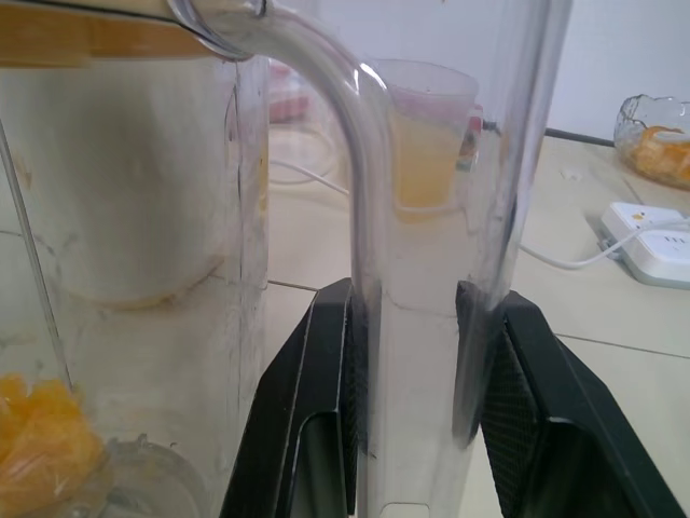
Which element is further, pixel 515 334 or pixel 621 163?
pixel 621 163

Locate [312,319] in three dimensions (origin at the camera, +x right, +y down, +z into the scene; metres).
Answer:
(-0.005, 0.010, 0.072)

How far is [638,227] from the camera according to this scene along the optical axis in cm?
34.5

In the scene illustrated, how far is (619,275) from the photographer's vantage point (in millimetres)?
328

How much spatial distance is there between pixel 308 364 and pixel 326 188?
30.5 cm

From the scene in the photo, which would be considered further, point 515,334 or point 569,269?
point 569,269

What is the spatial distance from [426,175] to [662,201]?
48.4 cm

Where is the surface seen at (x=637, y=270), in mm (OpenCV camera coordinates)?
(231, 8, 325)

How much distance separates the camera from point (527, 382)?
63mm

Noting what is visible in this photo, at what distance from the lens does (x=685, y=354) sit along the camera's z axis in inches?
10.50

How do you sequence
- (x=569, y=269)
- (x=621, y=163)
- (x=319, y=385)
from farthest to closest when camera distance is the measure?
(x=621, y=163), (x=569, y=269), (x=319, y=385)

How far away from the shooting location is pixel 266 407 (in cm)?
6.1

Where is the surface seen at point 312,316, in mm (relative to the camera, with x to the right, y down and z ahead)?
(-5, 10, 73)

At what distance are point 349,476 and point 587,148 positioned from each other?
0.613 m

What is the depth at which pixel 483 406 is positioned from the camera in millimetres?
78

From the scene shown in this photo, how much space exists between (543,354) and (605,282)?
0.301 metres

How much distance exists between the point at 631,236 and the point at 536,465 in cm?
34.5

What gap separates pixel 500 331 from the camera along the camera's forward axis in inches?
2.82

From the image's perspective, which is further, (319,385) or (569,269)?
(569,269)

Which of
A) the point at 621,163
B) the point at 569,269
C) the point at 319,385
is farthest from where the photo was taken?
the point at 621,163

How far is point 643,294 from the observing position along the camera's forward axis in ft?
1.031

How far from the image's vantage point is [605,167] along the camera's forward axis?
1.665 feet
